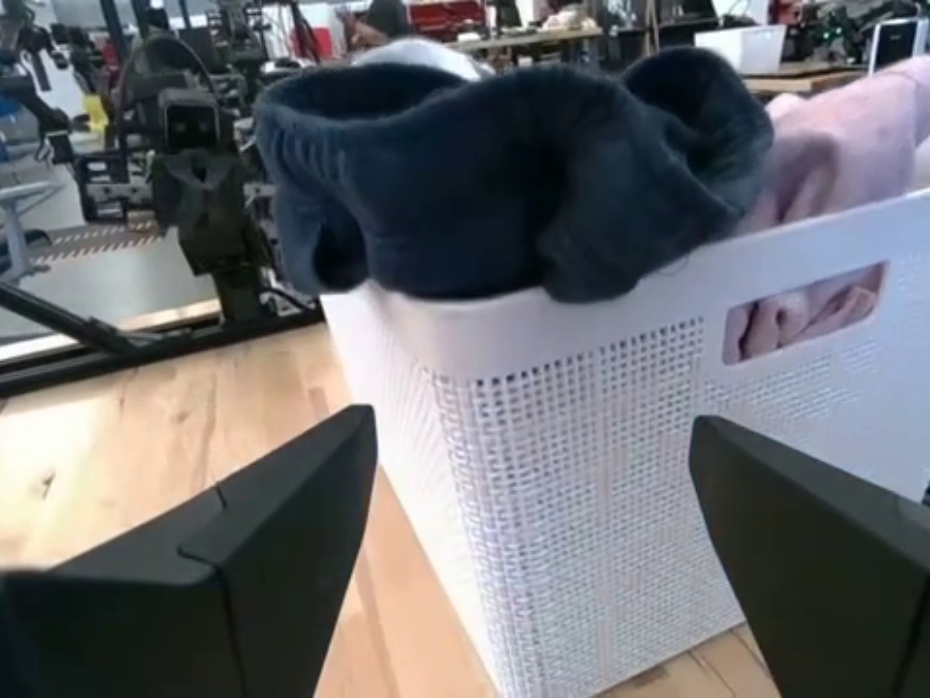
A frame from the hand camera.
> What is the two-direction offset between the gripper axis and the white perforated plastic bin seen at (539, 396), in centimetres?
1.1 cm right / 3.0 cm down
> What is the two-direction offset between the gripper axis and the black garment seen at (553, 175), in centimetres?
1.1 cm right / 4.0 cm up
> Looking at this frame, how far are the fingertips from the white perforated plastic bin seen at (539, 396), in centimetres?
9.5 cm
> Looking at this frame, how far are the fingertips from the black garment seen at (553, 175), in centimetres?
8.7 cm
